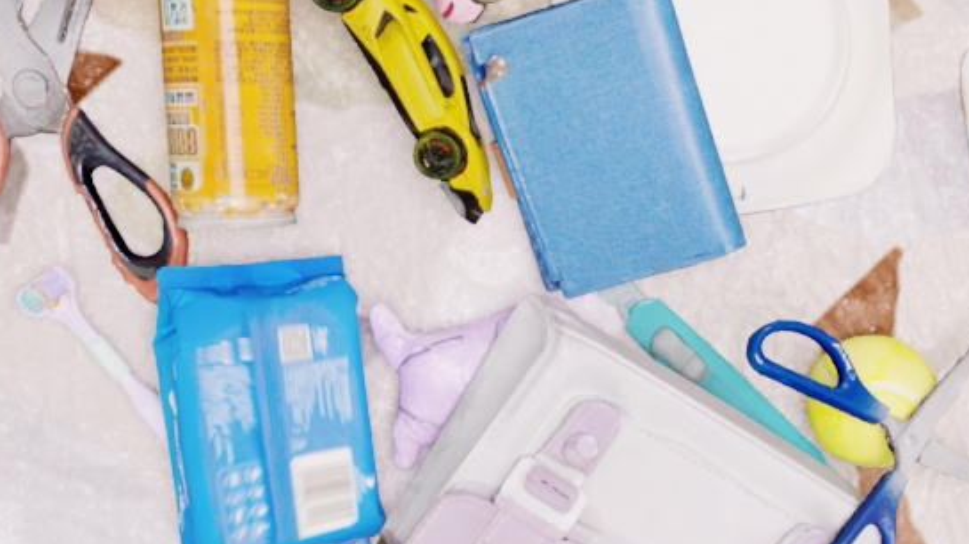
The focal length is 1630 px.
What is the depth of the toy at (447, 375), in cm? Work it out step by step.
Edges: (396, 314), (396, 468)
Physical size ≈ 7.5 cm
Size in the image = 468 − 314 = 154 px
Distance = focal length × physical size ÷ size in the image = 1630 × 7.5 ÷ 154 = 79.4 cm
